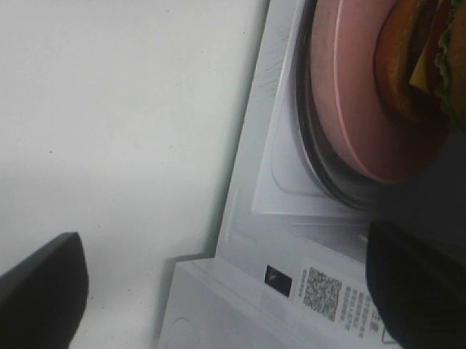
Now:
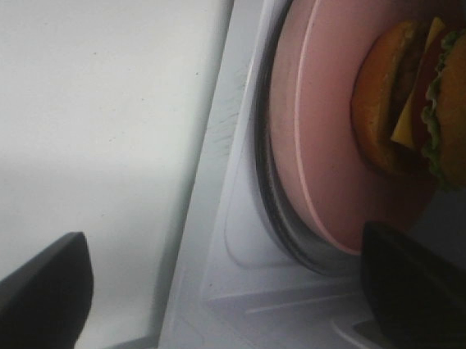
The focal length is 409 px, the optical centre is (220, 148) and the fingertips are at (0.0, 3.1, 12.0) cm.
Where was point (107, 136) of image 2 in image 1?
[176, 80]
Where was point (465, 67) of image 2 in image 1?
out of view
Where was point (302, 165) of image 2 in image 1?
[339, 97]
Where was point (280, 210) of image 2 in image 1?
[315, 145]
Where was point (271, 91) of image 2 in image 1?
[312, 38]
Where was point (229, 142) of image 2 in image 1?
[275, 85]
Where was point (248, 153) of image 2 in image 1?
[290, 96]
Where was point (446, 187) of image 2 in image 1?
[456, 126]
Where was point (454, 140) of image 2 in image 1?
[462, 80]
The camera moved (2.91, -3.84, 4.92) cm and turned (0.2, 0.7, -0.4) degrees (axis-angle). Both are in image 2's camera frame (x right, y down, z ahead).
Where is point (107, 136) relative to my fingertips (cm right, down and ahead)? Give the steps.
Match in image 1: (176, 80)
Lens distortion: small
With the camera's turn undone = (176, 80) rotated by (-0.2, -0.7, 0.4) degrees = (171, 81)
Shift in x = 171 - 107 = 64 px
Pixels from centre = 171 - 220 = -49 px
Depth = (focal length * move right - pixels from centre * move ahead) / shift = (409 * 2.91 - (-49) * 4.92) / 64 = (1190.19 - (-241.08)) / 64 = 1431.27 / 64 = 22.4 cm
Right of the camera = (x - centre x) * depth / focal length = (107 - 220) * 22.4 / 409 = -6.2 cm
Down from the camera = (y - centre y) * depth / focal length = (136 - 148) * 22.4 / 409 = -0.7 cm
From the fingertips = (right, down, depth) - fingertips = (-6.2, -0.7, 22.4) - (0.0, 3.1, 12.0) = (-6.2, -3.8, 10.4) cm
Would the fingertips close on that exact spot? no
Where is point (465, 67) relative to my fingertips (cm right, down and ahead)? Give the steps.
Match in image 1: out of view, so can't triangulate
Depth: about 21.4 cm
Right of the camera: about 12.6 cm
Down from the camera: about -4.2 cm
From the fingertips = (right, down, depth) - fingertips = (12.6, -4.2, 21.4) - (0.0, 3.1, 12.0) = (12.6, -7.3, 9.4) cm
Would the fingertips close on that exact spot? no
